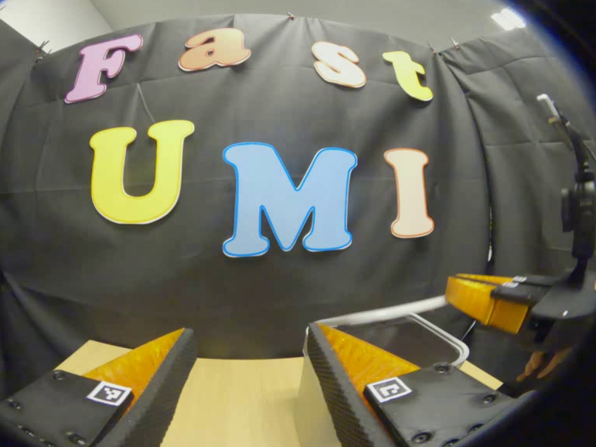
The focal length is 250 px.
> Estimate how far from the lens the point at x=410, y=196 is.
71.9 cm.
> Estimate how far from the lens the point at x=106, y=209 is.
52.6 cm.
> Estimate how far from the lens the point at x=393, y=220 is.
72.5 cm.
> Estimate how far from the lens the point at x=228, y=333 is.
62.7 cm.
